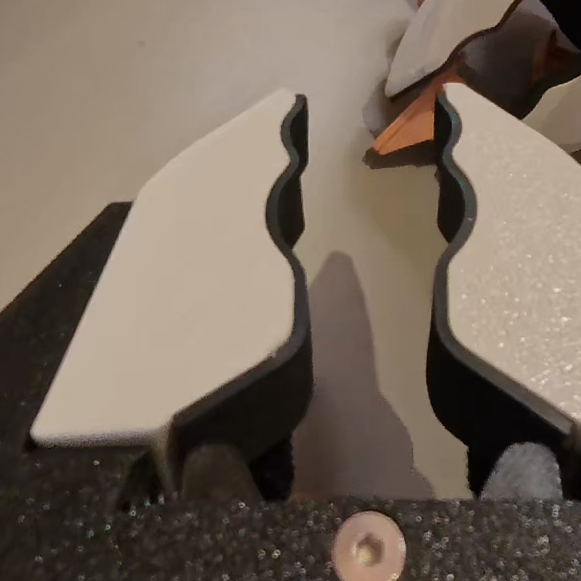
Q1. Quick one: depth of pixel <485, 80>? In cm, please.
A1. 22.6

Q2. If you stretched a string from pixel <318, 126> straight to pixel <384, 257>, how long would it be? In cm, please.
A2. 4.9

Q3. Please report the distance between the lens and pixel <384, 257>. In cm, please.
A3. 18.7

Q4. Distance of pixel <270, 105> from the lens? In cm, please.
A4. 11.4

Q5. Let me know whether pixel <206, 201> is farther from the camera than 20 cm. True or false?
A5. false

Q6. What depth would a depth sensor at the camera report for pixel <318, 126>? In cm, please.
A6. 19.6

